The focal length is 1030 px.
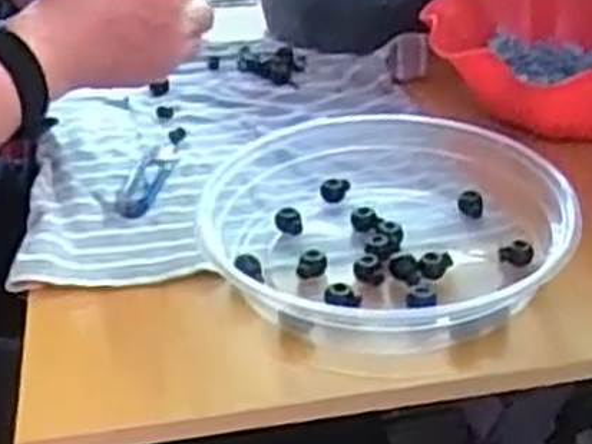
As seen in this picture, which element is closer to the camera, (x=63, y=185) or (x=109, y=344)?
(x=109, y=344)

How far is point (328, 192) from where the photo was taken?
0.655m

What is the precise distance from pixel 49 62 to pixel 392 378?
11.72 inches

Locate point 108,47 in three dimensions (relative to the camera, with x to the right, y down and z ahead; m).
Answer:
(-0.119, -0.111, 0.674)

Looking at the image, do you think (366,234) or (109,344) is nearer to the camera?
(109,344)

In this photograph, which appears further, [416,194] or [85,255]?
[416,194]

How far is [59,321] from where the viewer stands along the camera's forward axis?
1.811ft

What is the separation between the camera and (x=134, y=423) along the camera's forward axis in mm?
483

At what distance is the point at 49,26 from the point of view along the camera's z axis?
2.099ft

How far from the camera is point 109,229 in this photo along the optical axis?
63.8 centimetres

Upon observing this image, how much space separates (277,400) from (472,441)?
0.318 metres

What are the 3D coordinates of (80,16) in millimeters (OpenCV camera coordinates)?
(-129, -124, 641)

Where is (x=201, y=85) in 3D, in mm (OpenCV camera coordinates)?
(-77, -113, 864)

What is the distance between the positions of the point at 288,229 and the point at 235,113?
0.202 metres

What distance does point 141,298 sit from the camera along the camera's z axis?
0.578 m

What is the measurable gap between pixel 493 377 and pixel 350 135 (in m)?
0.242

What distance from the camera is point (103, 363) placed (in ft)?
1.730

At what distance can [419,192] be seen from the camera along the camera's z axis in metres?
0.691

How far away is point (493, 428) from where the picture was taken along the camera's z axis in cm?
76.1

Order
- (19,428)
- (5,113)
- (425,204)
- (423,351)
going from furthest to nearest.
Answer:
1. (425,204)
2. (5,113)
3. (423,351)
4. (19,428)

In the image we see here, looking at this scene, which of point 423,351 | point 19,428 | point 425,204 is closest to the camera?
point 19,428

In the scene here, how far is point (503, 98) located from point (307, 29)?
294 millimetres

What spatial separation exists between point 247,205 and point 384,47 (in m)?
0.294
